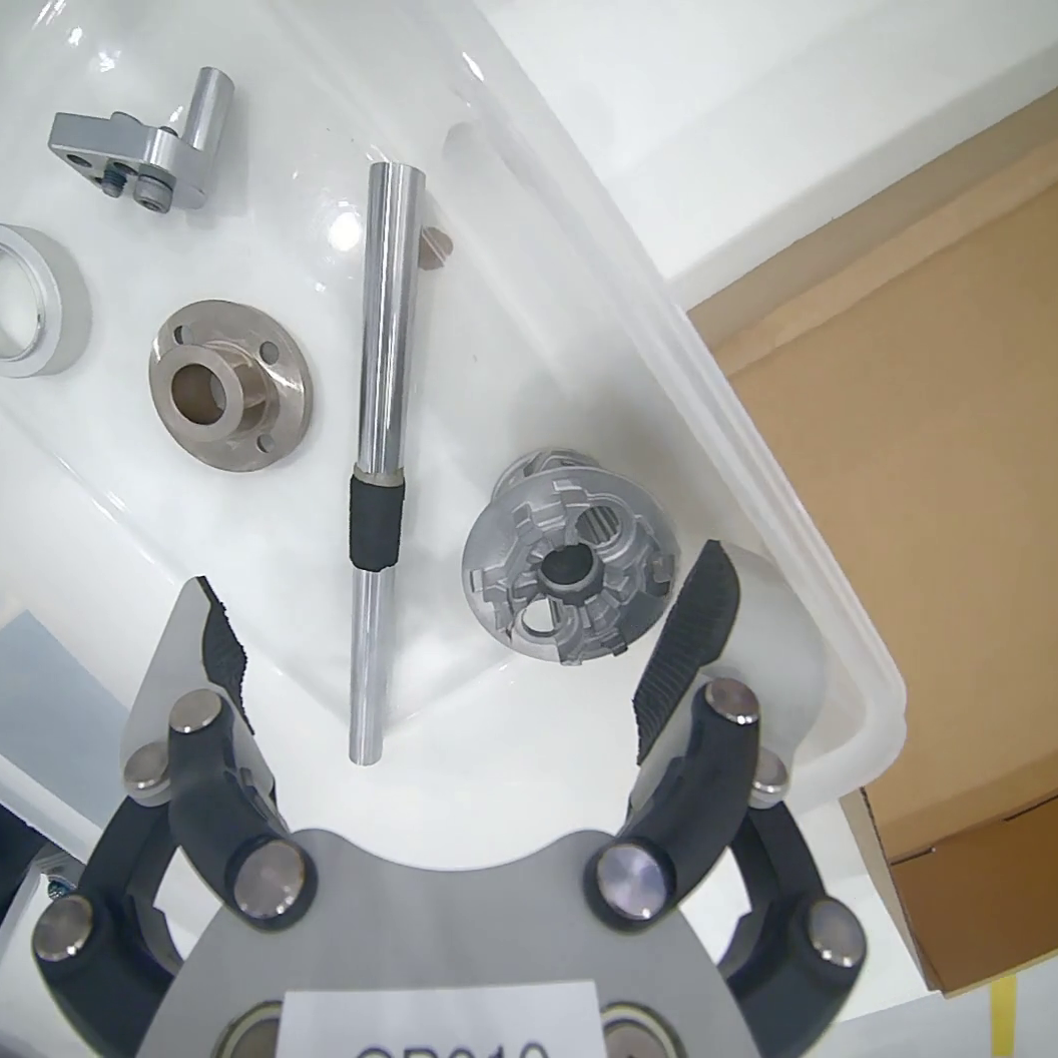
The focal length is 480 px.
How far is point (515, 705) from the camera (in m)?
0.225
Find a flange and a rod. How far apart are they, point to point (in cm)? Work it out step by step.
Flange: pixel (230, 384), depth ≈ 15.4 cm
Rod: pixel (395, 188), depth ≈ 14.6 cm
Difference in the image plane ≈ 8.1 cm
Depth difference = 15.4 - 14.6 = 0.8 cm
Total distance = √(difference in the image plane² + depth difference²) = √(8.1² + 0.8²) = 8.1 cm
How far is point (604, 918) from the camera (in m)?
0.053
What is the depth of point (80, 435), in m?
0.188
